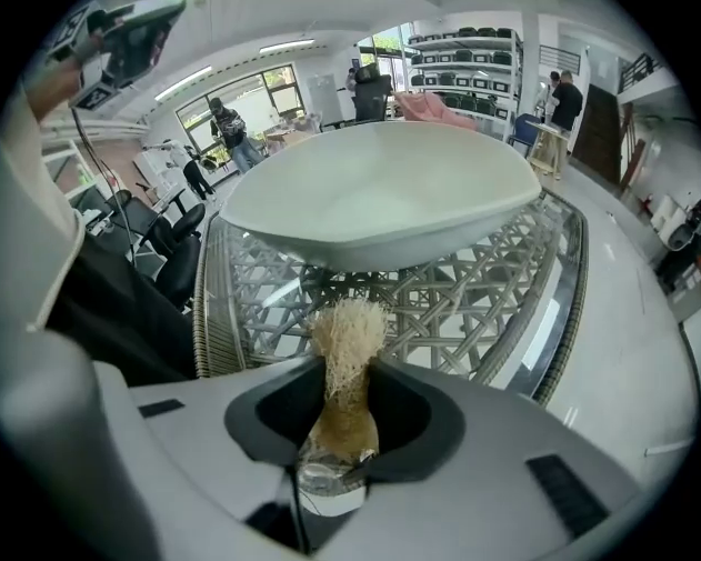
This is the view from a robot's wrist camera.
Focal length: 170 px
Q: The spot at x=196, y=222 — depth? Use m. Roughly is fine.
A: Somewhere near 1.16 m.
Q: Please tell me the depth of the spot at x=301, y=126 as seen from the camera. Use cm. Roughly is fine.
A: It's roughly 180 cm from the lens.
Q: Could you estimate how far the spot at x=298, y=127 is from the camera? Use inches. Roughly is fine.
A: The spot at x=298, y=127 sits about 71 in away.
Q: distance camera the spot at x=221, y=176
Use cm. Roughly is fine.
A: That's 384 cm.
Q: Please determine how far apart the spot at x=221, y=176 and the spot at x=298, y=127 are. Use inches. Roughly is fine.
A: About 154 in apart.
